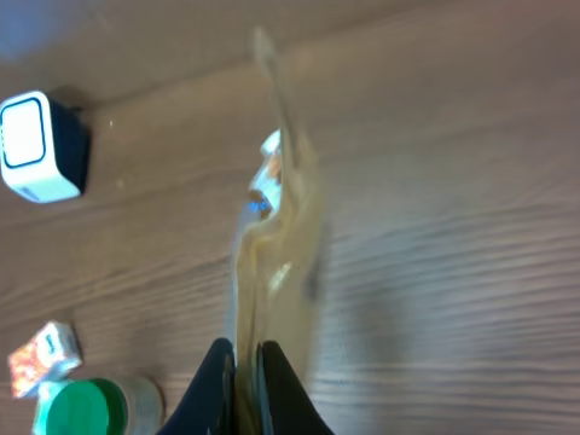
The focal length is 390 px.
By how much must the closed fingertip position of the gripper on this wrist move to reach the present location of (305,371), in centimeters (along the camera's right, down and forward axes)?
(2.1, 10.5, 26.4)

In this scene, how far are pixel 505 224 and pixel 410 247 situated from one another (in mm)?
81

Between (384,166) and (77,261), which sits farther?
(77,261)

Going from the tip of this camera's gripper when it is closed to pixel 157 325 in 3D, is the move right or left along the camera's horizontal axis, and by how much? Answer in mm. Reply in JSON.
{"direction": "left", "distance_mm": 135}

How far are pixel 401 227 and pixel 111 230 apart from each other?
34.1 cm

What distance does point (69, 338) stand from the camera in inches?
16.77

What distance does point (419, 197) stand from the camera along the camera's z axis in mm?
381

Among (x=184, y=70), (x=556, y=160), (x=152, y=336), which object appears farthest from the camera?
(x=184, y=70)

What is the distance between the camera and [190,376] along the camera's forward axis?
15.20 inches

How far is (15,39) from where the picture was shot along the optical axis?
432mm

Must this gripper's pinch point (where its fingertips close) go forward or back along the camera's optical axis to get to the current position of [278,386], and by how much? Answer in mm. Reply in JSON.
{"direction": "back", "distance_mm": 25}

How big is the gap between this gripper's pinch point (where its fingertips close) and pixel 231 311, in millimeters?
308

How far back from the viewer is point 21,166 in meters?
0.465

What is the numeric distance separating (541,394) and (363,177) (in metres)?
0.229

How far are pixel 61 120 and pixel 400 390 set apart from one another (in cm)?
49.3

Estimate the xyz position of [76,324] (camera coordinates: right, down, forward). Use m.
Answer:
(-0.253, 0.127, 0.443)

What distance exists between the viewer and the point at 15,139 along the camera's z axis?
0.467 meters

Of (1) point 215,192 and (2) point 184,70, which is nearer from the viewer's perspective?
(1) point 215,192

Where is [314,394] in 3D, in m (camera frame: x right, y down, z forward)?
(0.021, 0.157, 0.350)

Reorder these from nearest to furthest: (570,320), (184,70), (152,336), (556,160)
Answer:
1. (570,320)
2. (556,160)
3. (152,336)
4. (184,70)

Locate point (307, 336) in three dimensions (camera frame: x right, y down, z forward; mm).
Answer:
(16, 110, 366)

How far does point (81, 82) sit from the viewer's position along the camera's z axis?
0.510m

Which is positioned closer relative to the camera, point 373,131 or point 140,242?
point 373,131

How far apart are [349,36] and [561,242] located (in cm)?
30.4

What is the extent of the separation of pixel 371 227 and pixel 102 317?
31.8 cm

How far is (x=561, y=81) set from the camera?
37.9cm

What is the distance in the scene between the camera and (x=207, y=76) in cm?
50.9
